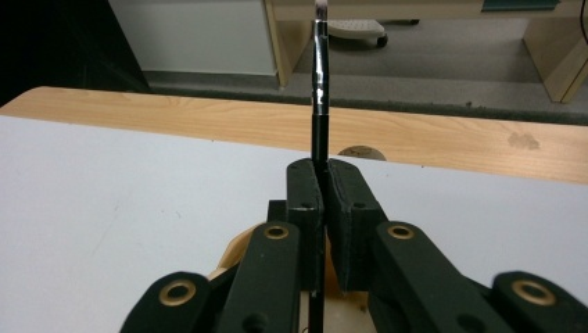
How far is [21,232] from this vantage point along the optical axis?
0.256 metres

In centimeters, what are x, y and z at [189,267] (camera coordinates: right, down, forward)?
(-7.4, 7.2, 21.4)

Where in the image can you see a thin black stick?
(319, 83)

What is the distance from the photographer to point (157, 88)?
1588mm

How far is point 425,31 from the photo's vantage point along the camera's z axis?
1751mm

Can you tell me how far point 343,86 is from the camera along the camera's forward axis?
57.65 inches

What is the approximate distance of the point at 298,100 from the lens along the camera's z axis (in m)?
1.435

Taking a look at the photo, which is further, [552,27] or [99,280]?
[552,27]

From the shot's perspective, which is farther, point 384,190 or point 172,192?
point 172,192

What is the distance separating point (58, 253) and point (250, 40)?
4.244 feet

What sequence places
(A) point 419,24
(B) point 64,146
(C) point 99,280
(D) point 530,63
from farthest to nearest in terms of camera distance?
(A) point 419,24 → (D) point 530,63 → (B) point 64,146 → (C) point 99,280

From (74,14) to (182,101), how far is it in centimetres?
115.9

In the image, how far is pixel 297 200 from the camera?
0.083 meters

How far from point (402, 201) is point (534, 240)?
0.085 m

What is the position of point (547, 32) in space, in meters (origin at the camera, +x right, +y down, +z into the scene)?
(1.104, -0.581, 1.304)

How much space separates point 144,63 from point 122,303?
166.4 centimetres

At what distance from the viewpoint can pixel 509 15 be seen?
104.3 cm

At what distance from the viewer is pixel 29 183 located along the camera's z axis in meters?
0.299
